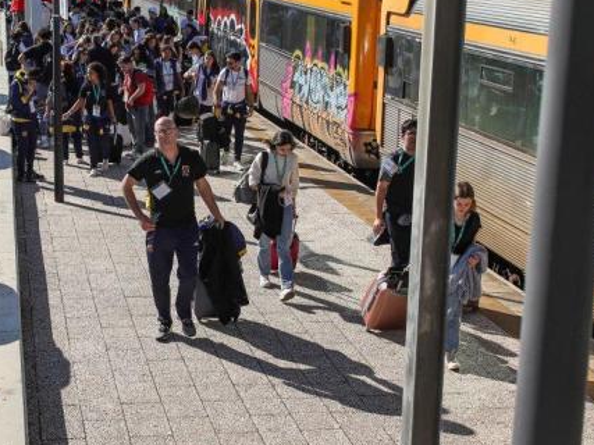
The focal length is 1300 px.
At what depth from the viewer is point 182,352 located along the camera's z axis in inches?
393

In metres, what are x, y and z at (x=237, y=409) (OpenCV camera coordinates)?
(-0.41, 1.27, 8.78)

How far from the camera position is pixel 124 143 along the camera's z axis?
1950cm

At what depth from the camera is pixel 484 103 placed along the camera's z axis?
42.0 feet

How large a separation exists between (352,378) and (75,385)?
202cm

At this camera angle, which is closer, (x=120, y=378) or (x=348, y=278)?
(x=120, y=378)

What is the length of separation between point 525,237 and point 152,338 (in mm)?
3542

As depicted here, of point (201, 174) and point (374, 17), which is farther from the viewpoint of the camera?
point (374, 17)

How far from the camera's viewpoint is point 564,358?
3699 mm

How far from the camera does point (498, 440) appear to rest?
27.7ft

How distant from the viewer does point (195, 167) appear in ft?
32.4

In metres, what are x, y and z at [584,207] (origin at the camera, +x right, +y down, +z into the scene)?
(0.78, -0.04, 3.59)

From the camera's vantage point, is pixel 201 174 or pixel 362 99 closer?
pixel 201 174

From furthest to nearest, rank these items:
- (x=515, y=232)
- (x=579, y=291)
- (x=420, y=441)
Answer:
(x=515, y=232) > (x=420, y=441) > (x=579, y=291)

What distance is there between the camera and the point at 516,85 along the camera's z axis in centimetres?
1189

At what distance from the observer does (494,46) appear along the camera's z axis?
1235 centimetres

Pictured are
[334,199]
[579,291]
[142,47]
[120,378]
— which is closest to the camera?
[579,291]

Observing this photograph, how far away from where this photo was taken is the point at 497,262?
13.3 metres

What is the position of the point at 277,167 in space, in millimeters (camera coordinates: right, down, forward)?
(-169, -473, 11217)

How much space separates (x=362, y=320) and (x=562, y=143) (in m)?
7.52

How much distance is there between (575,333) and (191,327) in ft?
22.3

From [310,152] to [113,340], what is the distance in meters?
10.1

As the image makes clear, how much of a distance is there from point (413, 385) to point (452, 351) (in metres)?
2.72
